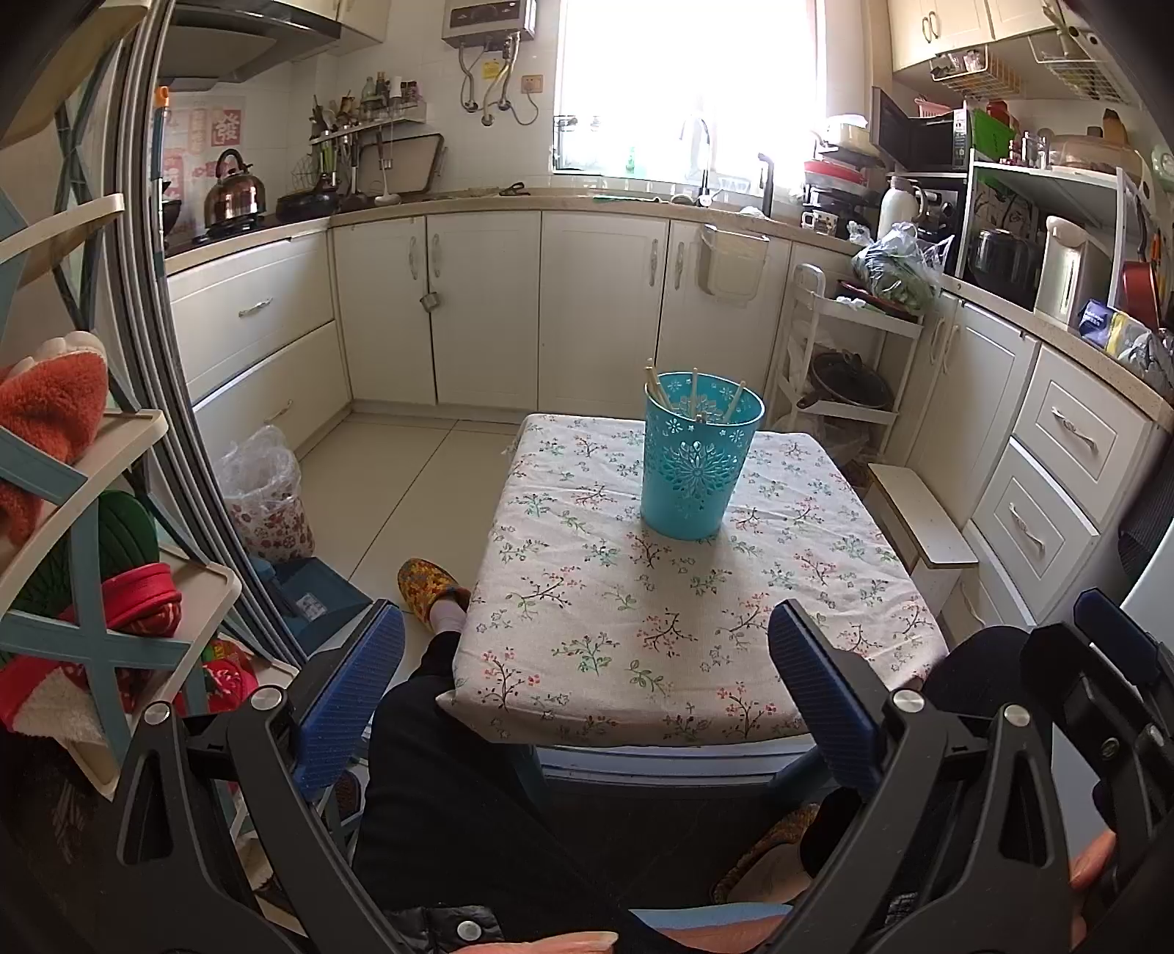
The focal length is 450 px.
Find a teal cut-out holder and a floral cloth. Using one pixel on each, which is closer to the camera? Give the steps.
Teal cut-out holder: at (698, 458), depth ≈ 43.9 cm
Floral cloth: at (660, 646), depth ≈ 38.3 cm
Depths: 38.3 < 43.9
Answer: floral cloth
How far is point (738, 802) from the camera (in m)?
0.589
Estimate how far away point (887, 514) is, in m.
0.913
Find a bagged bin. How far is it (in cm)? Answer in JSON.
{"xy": [265, 492], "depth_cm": 80.3}
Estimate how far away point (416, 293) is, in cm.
130.1
